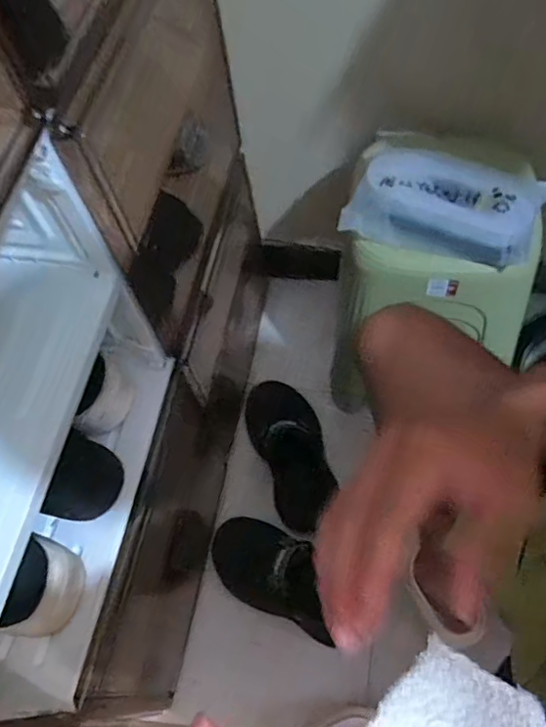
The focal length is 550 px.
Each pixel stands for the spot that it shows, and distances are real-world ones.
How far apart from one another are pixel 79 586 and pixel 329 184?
80.5 cm

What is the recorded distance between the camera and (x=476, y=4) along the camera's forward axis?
0.637 meters

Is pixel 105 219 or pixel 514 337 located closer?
pixel 105 219

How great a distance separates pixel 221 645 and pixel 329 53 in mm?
892

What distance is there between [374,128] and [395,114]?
5.1 cm

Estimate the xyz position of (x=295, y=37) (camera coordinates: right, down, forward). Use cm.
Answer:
(3.3, -42.7, 77.5)

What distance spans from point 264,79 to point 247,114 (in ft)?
0.261

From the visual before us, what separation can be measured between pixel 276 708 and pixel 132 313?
0.647m

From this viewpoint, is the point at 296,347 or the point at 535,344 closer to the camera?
the point at 535,344

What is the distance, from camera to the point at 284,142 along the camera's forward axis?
976 millimetres

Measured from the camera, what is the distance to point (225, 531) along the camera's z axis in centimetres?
92.7

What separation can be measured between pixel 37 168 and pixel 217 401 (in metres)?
0.618

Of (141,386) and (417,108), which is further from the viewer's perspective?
(417,108)

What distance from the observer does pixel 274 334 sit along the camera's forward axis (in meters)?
1.210

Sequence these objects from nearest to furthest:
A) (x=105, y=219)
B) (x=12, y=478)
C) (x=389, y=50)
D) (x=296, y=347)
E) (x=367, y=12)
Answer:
(x=12, y=478)
(x=105, y=219)
(x=367, y=12)
(x=389, y=50)
(x=296, y=347)

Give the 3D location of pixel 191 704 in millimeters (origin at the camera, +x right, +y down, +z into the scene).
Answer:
(-125, 527, 809)

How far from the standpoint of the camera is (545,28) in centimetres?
70.8

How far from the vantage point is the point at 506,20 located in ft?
2.198

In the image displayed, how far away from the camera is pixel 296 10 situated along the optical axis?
2.382 ft

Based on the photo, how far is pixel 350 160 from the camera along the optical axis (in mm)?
1003

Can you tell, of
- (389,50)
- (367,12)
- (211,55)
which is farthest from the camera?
(211,55)

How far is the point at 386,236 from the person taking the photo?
736 millimetres

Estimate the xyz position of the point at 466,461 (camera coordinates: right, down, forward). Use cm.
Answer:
(9.0, 4.6, 24.5)
